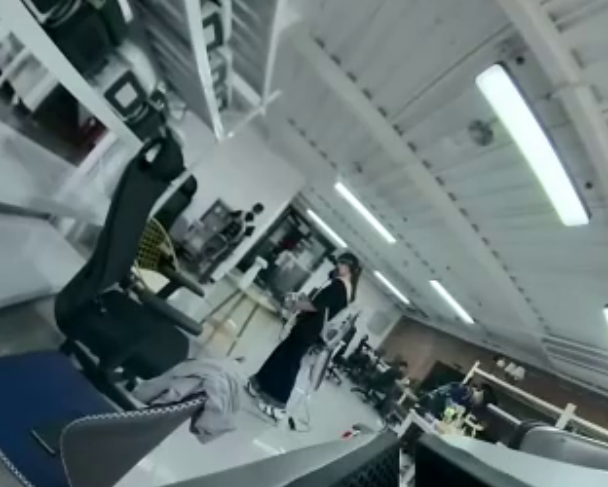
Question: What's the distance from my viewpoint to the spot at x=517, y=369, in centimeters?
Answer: 352.1

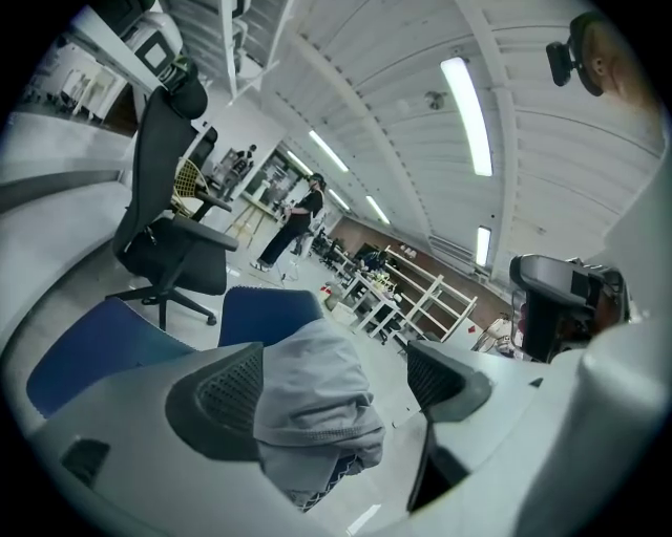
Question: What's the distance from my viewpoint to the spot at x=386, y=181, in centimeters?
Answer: 339.7

